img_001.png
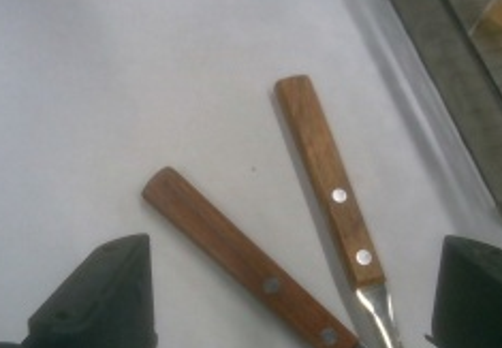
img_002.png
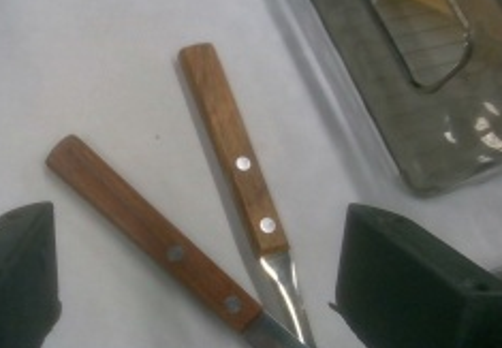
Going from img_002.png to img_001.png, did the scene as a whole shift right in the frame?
yes
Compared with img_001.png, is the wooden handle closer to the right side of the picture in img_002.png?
no
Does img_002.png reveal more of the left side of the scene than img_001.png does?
no
